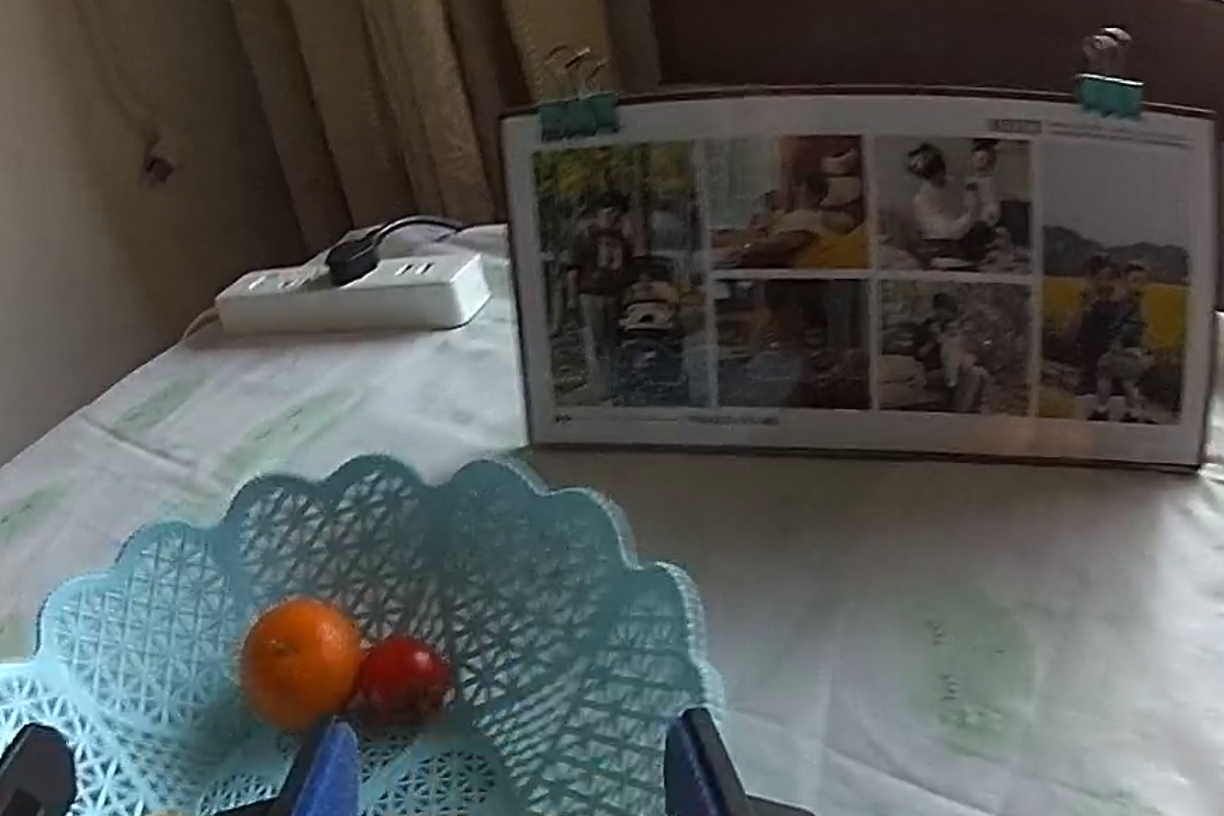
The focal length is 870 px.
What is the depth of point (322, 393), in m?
0.455
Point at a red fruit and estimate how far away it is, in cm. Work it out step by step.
Pixel: (405, 680)
Edges: (355, 681), (452, 681)
Size in pixels = 452 - 355 = 97 px
Actual size ≈ 2.9 cm
Depth = focal length · actual size / size in pixels = 870 · 2.9 / 97 = 26.0 cm
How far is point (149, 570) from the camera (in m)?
0.276
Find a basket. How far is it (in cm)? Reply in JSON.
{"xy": [577, 649], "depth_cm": 24.3}
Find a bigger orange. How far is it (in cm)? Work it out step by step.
Pixel: (304, 649)
Edges: (274, 727), (324, 602)
Size in pixels = √((324 - 274)² + (727 - 602)²) = 135 px
Actual size ≈ 4.2 cm
Depth = focal length · actual size / size in pixels = 870 · 4.2 / 135 = 27.1 cm
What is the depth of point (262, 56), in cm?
75.9
